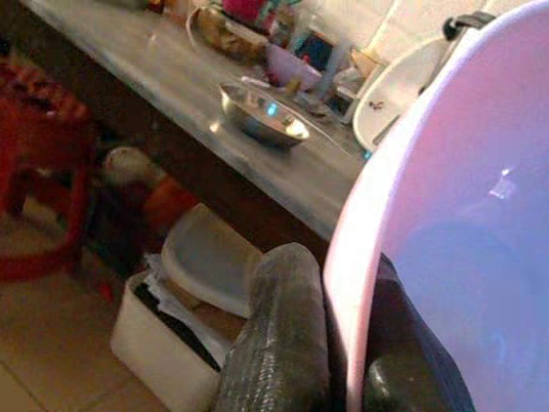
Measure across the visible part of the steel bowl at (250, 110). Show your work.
True size ≈ 11.8 cm
Opposite edges: (221, 94), (303, 140)
Size in pixels = sqrt((303 - 221)^2 + (140 - 94)^2) = 94 px
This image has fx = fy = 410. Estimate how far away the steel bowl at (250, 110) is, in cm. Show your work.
Depth = focal length * true size / size in pixels = 410 * 11.8 / 94 = 51.5 cm
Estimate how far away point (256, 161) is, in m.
0.445
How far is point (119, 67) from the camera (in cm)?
48.9
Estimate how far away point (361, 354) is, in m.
0.061
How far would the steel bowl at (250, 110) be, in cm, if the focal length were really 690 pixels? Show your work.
Depth = focal length * true size / size in pixels = 690 * 11.8 / 94 = 86.6 cm
